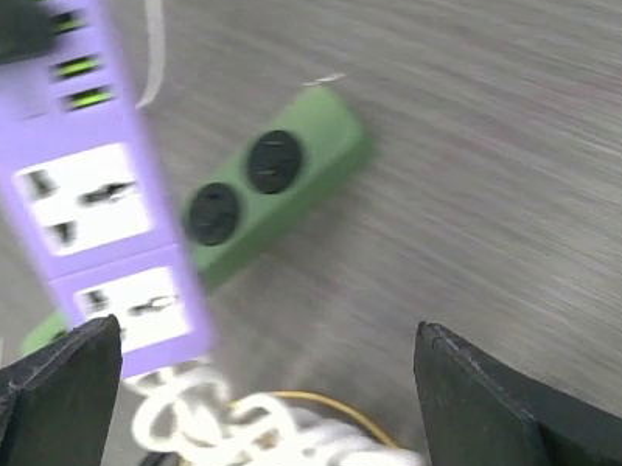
Q: Estimate the camera's range to point (2, 174).
A: 0.180 metres
Q: Estimate the camera's range to point (94, 389).
A: 0.127 metres
Q: Estimate the camera's range to point (526, 347).
A: 0.291 metres
Q: Estimate the camera's range to point (479, 274).
A: 0.308 metres
Q: Estimate the camera's range to point (540, 193).
A: 0.307 metres
